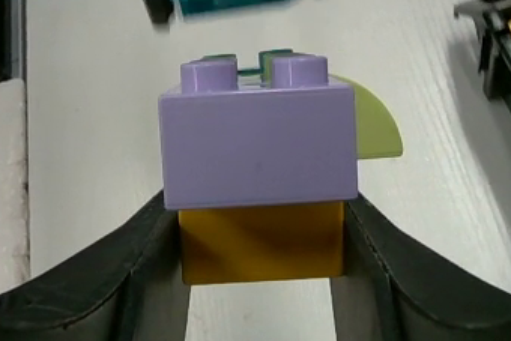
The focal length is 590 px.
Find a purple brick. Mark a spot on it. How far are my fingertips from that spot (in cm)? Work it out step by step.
Where the fingertips would meet: pixel (261, 193), depth ≈ 14.9 cm
Purple brick: pixel (244, 141), depth ≈ 9.6 cm
Ahead = object depth - fingertip depth = 9.6 - 14.9 = -5.3 cm
Right of the fingertips ≈ -0.3 cm
Down from the fingertips ≈ -1.6 cm
Distance = sqrt(ahead^2 + right^2 + down^2) = sqrt((-5.3)^2 + (-0.3)^2 + (-1.6)^2) = 5.5 cm
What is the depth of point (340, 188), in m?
0.10
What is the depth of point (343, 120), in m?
0.10
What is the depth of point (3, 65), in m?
0.49
